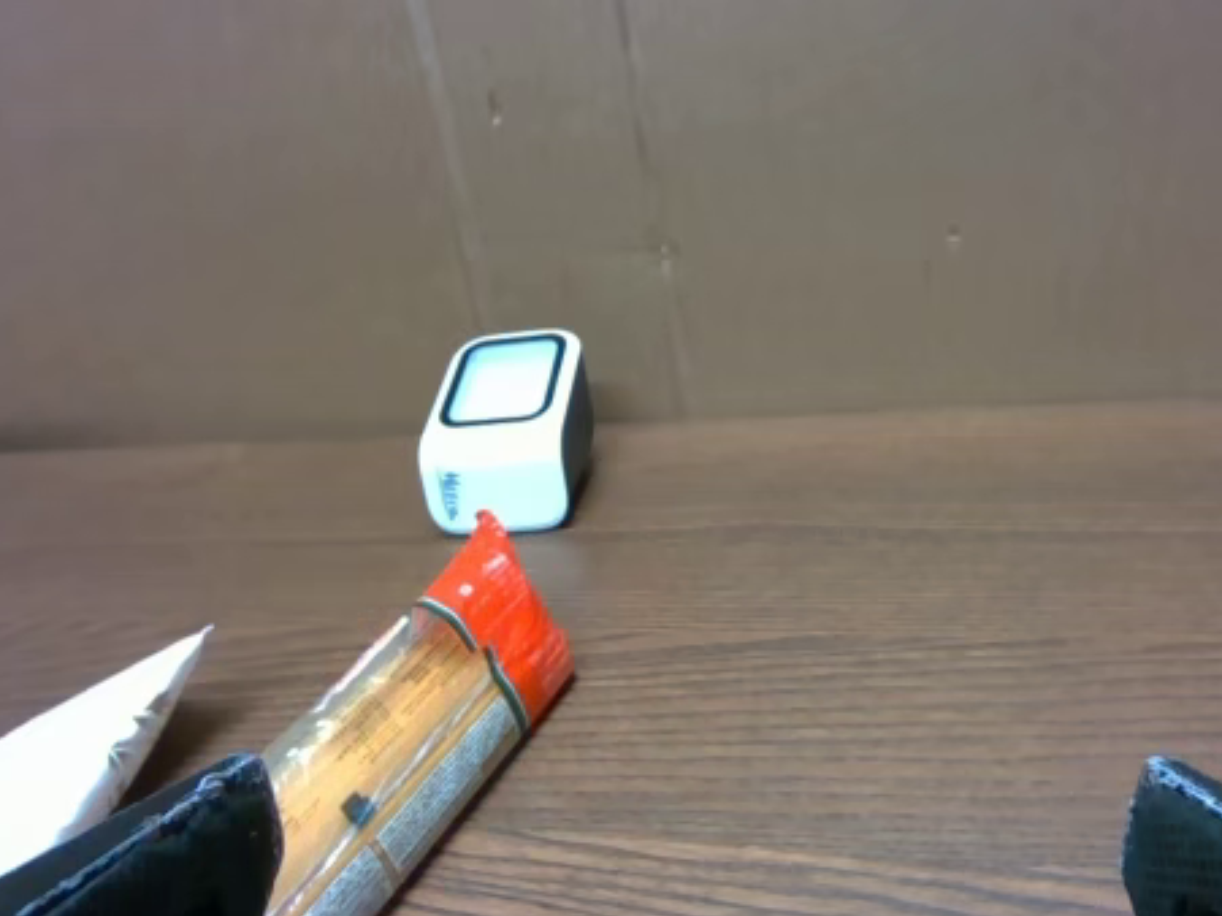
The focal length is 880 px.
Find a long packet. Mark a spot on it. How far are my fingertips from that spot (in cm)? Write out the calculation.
Where the fingertips would meet: pixel (694, 807), depth ≈ 9.5 cm
Long packet: pixel (383, 760), depth ≈ 29.7 cm
Ahead = object depth - fingertip depth = 29.7 - 9.5 = 20.2 cm
Right of the fingertips ≈ -10.6 cm
Down from the fingertips ≈ 5.9 cm
Distance = sqrt(ahead^2 + right^2 + down^2) = sqrt(20.2^2 + (-10.6)^2 + 5.9^2) = 23.6 cm
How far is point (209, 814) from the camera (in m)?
0.08
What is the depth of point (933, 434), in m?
0.58
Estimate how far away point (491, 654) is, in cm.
35.2
